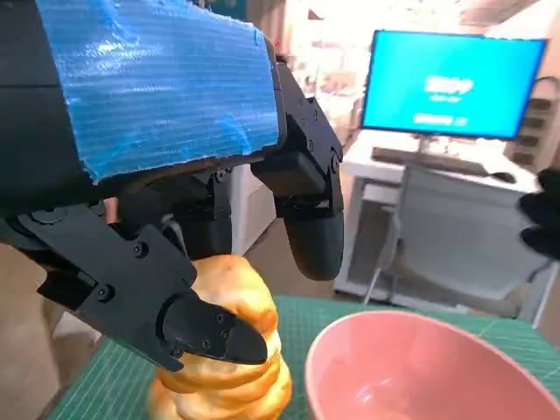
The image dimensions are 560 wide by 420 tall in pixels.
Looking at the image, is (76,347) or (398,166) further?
(398,166)

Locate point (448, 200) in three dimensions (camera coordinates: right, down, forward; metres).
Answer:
(0.516, -0.034, 1.039)

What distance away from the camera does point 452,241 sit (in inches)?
42.62

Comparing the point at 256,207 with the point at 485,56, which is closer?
the point at 485,56

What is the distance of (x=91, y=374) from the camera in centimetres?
34.4

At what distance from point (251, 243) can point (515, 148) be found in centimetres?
364.6

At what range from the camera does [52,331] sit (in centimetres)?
60.4

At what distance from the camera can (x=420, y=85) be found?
1216mm

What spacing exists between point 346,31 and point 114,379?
157.36 inches

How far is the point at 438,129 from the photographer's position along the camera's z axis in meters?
1.269

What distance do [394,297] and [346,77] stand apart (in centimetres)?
274.7

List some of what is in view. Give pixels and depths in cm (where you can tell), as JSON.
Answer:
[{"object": "roll", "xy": [236, 387]}, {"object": "lit blue monitor", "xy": [451, 83], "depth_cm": 120.6}]

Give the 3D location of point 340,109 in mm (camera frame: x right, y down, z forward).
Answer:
(649, -1074, 3599)

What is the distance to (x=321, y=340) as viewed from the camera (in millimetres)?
290

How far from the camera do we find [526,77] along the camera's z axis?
1173 mm

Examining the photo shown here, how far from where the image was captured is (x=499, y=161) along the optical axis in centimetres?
147.8

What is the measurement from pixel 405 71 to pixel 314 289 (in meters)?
1.091

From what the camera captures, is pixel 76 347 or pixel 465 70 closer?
pixel 76 347
